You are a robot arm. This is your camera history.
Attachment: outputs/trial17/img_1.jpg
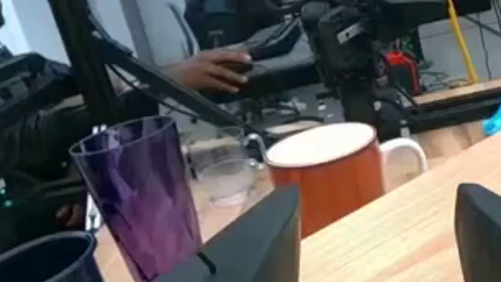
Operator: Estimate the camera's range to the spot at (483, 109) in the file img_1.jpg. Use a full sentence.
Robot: The range from the camera to the spot at (483, 109) in the file img_1.jpg is 706 mm.
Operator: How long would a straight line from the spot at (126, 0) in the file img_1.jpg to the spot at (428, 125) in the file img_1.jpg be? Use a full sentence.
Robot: Taking depth into account, the spot at (126, 0) in the file img_1.jpg and the spot at (428, 125) in the file img_1.jpg are 5000 mm apart.
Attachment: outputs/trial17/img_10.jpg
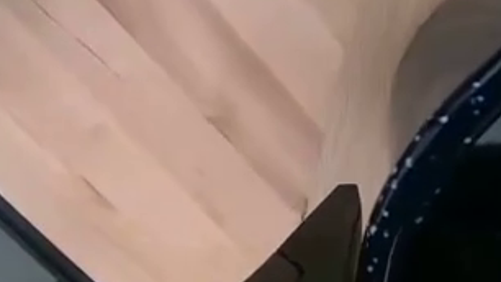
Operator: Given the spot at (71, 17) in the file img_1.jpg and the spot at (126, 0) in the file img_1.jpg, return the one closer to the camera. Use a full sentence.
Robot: Of the spot at (71, 17) in the file img_1.jpg and the spot at (126, 0) in the file img_1.jpg, the shallower in depth is the spot at (71, 17) in the file img_1.jpg.
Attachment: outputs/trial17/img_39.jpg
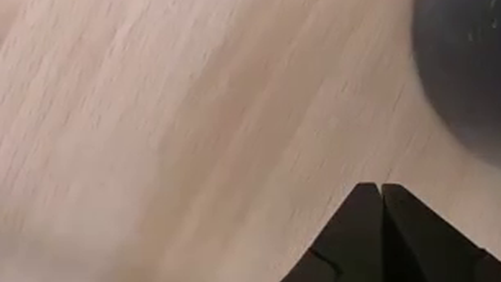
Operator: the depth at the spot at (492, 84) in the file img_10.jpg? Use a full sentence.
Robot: From the look of it, the spot at (492, 84) in the file img_10.jpg is 60 mm from the camera.
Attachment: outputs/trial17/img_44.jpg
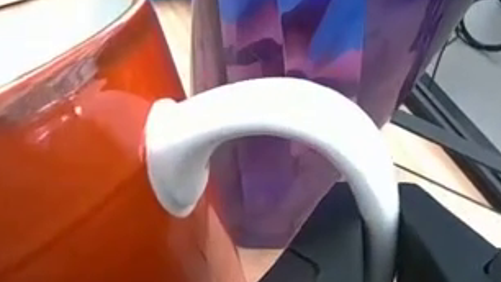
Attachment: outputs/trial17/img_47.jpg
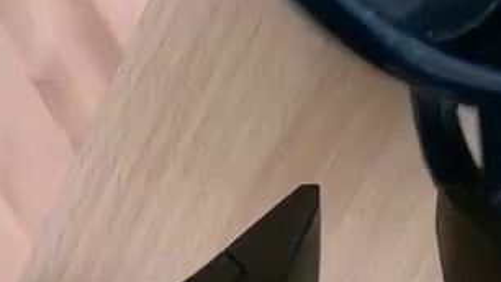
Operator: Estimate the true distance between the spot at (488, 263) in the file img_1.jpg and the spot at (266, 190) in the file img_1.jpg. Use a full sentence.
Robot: distance from the spot at (488, 263) in the file img_1.jpg to the spot at (266, 190) in the file img_1.jpg is roughly 603 mm
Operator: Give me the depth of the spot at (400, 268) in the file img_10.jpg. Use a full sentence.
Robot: The spot at (400, 268) in the file img_10.jpg sits 71 mm from the camera.
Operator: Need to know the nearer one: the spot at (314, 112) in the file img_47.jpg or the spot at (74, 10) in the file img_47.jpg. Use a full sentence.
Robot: Measured from the camera, the closer of the spot at (314, 112) in the file img_47.jpg and the spot at (74, 10) in the file img_47.jpg is the spot at (314, 112) in the file img_47.jpg.
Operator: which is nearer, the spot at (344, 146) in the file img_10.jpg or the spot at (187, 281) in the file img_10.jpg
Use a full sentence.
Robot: Between the spot at (187, 281) in the file img_10.jpg and the spot at (344, 146) in the file img_10.jpg, the nearer to the camera turns out to be the spot at (344, 146) in the file img_10.jpg.
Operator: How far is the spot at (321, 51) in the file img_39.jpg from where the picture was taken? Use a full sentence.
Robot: Measured from the camera, the spot at (321, 51) in the file img_39.jpg is 146 mm away.
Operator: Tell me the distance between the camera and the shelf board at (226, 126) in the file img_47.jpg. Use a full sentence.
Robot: From the look of it, the shelf board at (226, 126) in the file img_47.jpg is 160 mm from the camera.
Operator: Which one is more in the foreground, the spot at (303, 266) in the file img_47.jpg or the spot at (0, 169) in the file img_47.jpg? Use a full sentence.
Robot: Comparing the spot at (303, 266) in the file img_47.jpg with the spot at (0, 169) in the file img_47.jpg, the nearer to the camera is the spot at (303, 266) in the file img_47.jpg.
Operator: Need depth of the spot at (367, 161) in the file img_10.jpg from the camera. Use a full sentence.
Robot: From the look of it, the spot at (367, 161) in the file img_10.jpg is 156 mm from the camera.
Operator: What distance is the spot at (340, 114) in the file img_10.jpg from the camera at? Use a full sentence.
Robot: The spot at (340, 114) in the file img_10.jpg is at a depth of 153 mm.
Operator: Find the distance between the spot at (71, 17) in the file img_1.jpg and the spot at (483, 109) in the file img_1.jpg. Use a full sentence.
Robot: As the crow flies, the spot at (71, 17) in the file img_1.jpg to the spot at (483, 109) in the file img_1.jpg is 581 mm.
